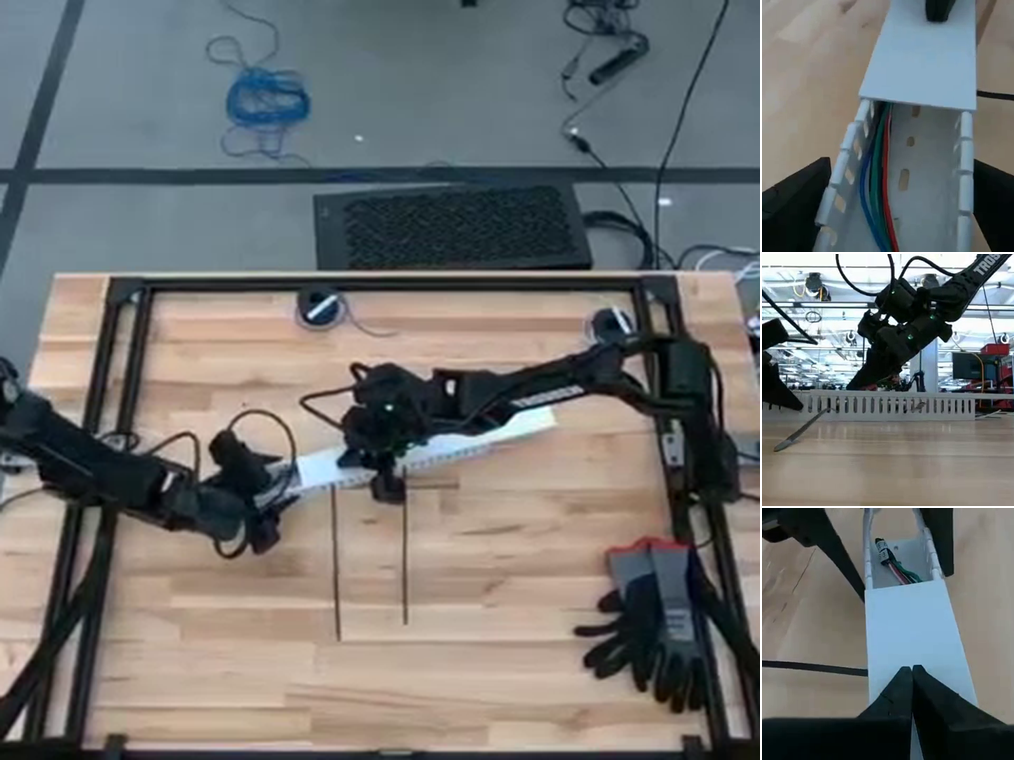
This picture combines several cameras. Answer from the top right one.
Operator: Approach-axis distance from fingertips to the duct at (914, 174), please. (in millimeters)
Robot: 17 mm
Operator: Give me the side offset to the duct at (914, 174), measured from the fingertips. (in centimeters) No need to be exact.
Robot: right 1 cm
